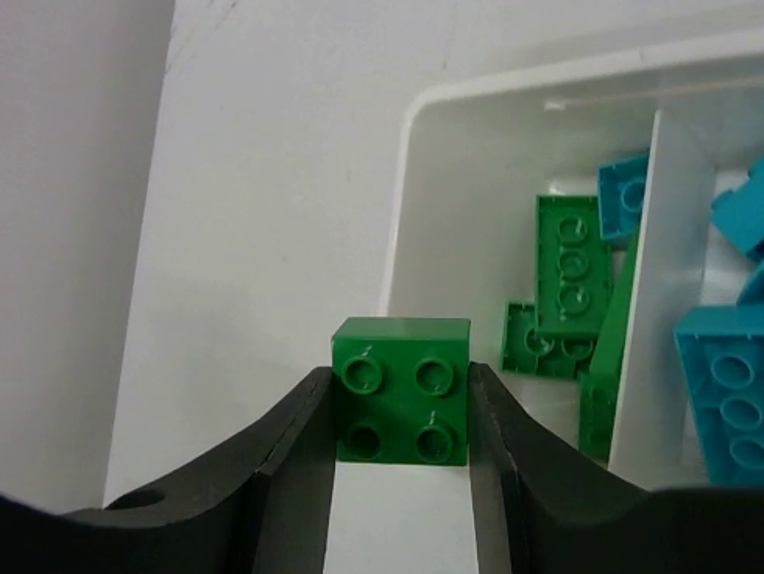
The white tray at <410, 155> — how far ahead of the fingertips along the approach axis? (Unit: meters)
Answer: The white tray at <410, 155> lies ahead of the gripper tips, along the gripper axis, by 0.113 m.
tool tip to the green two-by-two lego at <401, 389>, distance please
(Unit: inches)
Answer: The green two-by-two lego at <401, 389> sits 0.4 in from the gripper's fingertips.
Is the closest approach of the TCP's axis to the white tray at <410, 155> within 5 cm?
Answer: Yes.
